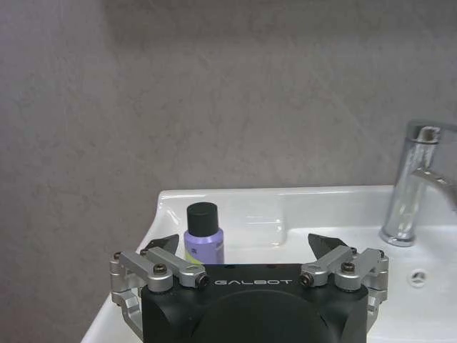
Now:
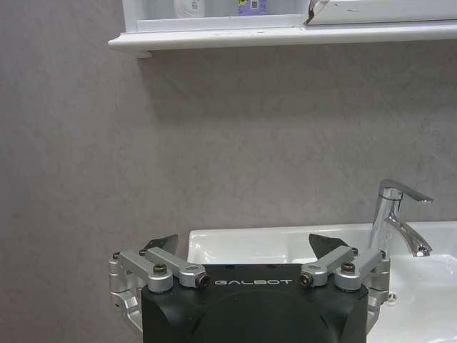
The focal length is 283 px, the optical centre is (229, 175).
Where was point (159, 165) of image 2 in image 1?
[120, 104]
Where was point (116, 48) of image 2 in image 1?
out of view
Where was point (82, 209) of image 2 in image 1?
[27, 162]
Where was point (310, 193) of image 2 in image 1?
[314, 144]
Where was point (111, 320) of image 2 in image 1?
[71, 302]
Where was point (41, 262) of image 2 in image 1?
out of view
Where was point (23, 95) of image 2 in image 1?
out of view
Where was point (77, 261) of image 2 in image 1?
[26, 229]
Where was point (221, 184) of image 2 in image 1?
[199, 131]
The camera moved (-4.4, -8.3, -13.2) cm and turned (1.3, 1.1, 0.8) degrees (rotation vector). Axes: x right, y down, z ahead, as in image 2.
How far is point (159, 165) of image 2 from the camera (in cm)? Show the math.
Match in image 1: (120, 104)
Lens distortion: small
Corrected for the turn = (120, 104) rotated by (-1.3, -1.1, -0.8) degrees = (113, 112)
Shift in y = 112 − 165 = -53 px
Pixels from centre = 112 − 175 = -63 px
Depth = (focal length × move down − pixels from centre × move ahead) / shift = (283 × (-8.3) − (-63) × (-13.2)) / (-53) = (-2348.9 − 831.6) / (-53) = -3180.5 / (-53) = 60.0 cm
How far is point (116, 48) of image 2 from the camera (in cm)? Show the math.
Match in image 1: out of view, so can't triangulate
Depth by eye ≈ 41.8 cm
